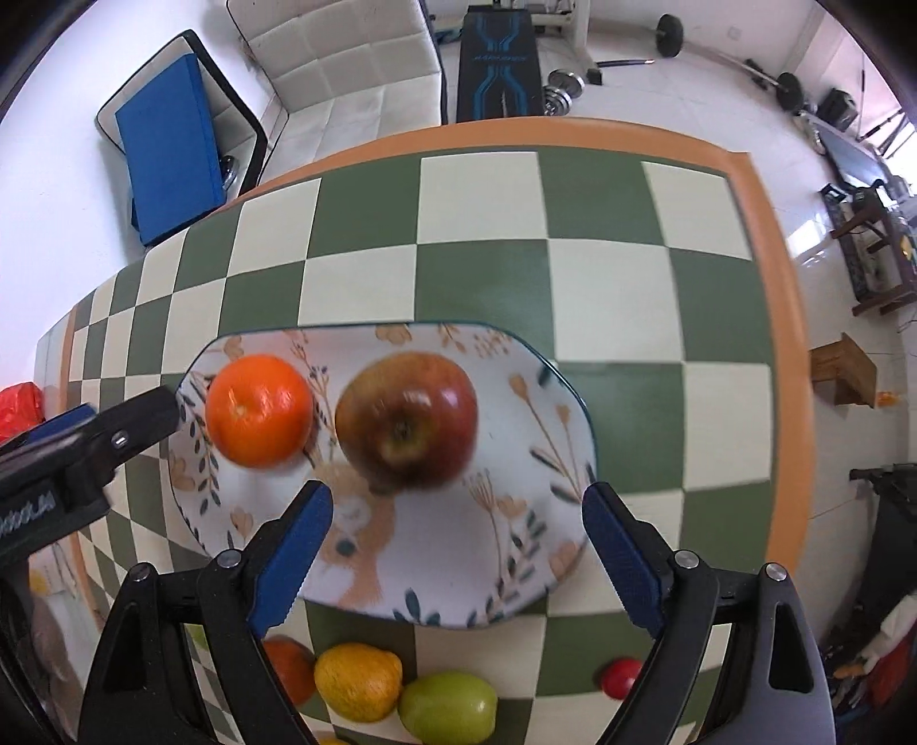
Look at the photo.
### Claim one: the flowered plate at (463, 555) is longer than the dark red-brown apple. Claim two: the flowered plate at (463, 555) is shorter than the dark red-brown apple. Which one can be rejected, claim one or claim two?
Claim two.

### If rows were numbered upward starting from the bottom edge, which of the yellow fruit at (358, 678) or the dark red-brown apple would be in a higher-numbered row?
The dark red-brown apple.

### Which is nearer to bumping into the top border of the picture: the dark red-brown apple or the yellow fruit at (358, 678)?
The dark red-brown apple.

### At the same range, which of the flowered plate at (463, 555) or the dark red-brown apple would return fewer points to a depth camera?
The dark red-brown apple.

